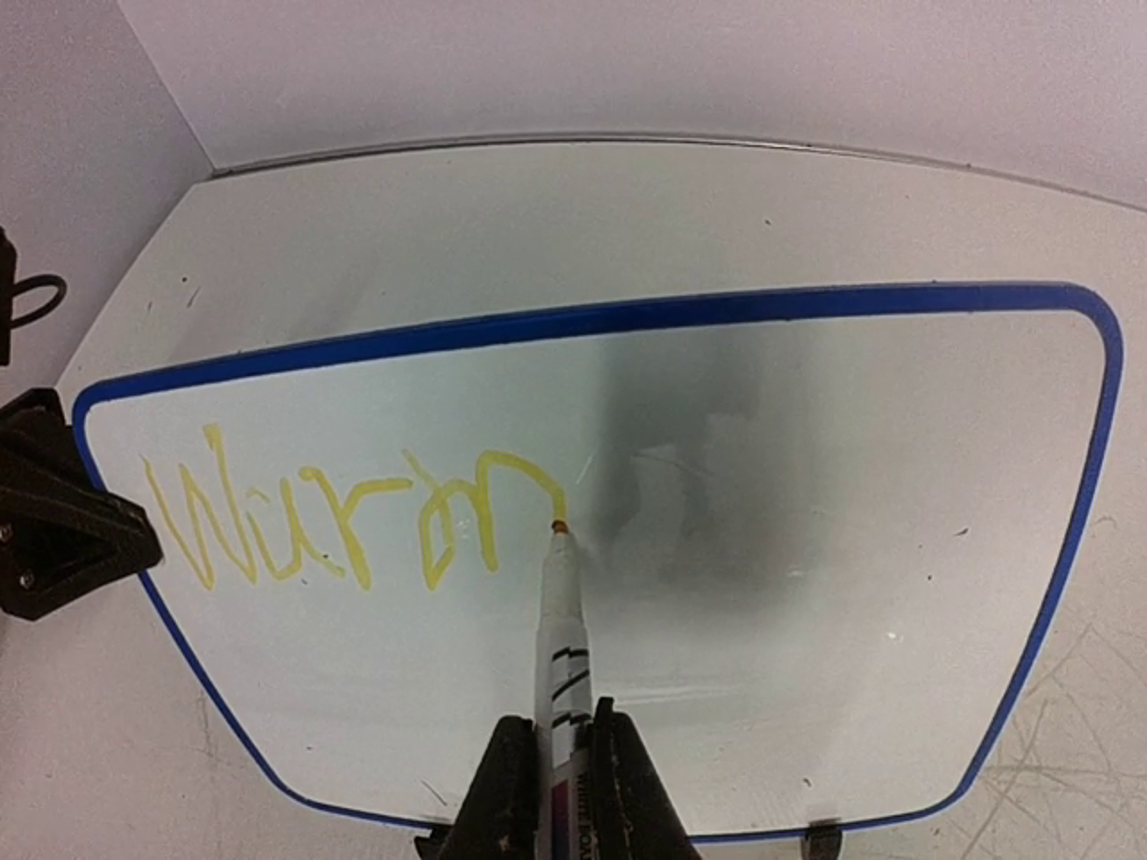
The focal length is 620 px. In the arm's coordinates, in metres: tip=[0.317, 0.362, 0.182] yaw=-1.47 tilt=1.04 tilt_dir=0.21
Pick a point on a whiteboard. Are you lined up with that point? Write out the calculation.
Whiteboard: at (830, 538)
Where the gripper would land if lowered vertically: (641, 765)
Offset right in the image ≈ 0.058 m
Offset up in the image ≈ 0.045 m
Image right, in the arm's axes = (cos(yaw), sin(yaw)) = (cos(-1.47), sin(-1.47)) = (0.101, -0.995)
Image up, in the arm's axes = (-sin(yaw), cos(yaw)) = (0.995, 0.101)
Move = offset right × image right + offset up × image up = 0.058 × (0.101, -0.995) + 0.045 × (0.995, 0.101) = (0.051, -0.053) m
New position = tip + move = (0.317, 0.362) + (0.051, -0.053) = (0.368, 0.309) m
Length of the move = √(0.051² + (-0.053)²) = 0.074 m
Lined up (within 0.02 m)? 0.074 ≥ 0.02, so no
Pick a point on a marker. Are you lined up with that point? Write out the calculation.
Marker: at (563, 703)
Where the gripper would land if lowered vertically: (641, 765)
Offset right in the image ≈ -0.001 m
Offset up in the image ≈ 0.006 m
Image right, in the arm's axes = (cos(yaw), sin(yaw)) = (cos(-1.47), sin(-1.47)) = (0.101, -0.995)
Image up, in the arm's axes = (-sin(yaw), cos(yaw)) = (0.995, 0.101)
Move = offset right × image right + offset up × image up = -0.001 × (0.101, -0.995) + 0.006 × (0.995, 0.101) = (0.006, 0.002) m
New position = tip + move = (0.317, 0.362) + (0.006, 0.002) = (0.323, 0.364) m
Length of the move = √(0.006² + 0.002²) = 0.006 m
Lined up (within 0.02 m)? 0.006 < 0.02, so yes
